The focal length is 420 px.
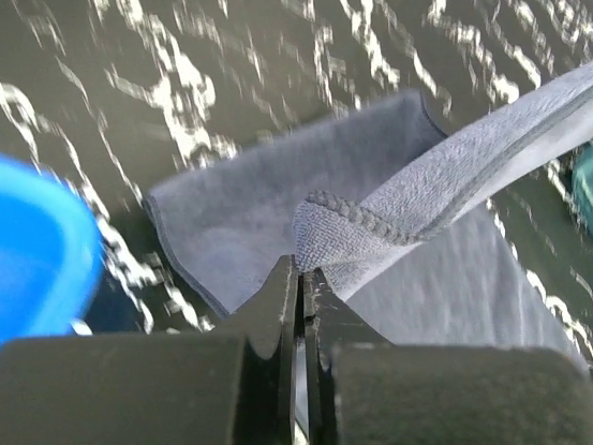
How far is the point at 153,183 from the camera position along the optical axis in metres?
0.349

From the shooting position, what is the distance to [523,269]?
16.64 inches

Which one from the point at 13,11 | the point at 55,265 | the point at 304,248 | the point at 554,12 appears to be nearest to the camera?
the point at 304,248

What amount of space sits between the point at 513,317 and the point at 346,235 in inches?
13.45

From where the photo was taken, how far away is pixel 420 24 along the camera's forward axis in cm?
46.9

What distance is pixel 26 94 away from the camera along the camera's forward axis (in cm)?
34.0

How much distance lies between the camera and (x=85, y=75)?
0.356 meters

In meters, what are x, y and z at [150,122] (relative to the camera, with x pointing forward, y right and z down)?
(0.361, -0.125, -0.086)

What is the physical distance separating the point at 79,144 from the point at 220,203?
0.402 ft

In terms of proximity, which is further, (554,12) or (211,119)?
(554,12)

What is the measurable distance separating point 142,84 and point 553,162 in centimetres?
44.7

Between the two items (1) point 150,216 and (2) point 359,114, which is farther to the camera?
(2) point 359,114

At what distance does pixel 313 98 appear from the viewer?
1.339ft

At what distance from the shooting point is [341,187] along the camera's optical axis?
387mm

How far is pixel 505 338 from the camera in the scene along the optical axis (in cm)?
39.1

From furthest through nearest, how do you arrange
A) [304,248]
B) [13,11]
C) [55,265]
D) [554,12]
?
[554,12] > [13,11] > [55,265] > [304,248]

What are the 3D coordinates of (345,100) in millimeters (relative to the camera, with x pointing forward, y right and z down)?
(417, 50, -123)

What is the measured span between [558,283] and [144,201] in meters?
0.417

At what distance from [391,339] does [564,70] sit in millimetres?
581

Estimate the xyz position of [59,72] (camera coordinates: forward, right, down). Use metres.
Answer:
(0.351, -0.199, -0.126)

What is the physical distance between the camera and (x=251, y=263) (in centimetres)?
34.3

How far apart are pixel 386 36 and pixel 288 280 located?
1.345 feet

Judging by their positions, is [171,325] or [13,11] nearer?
[171,325]
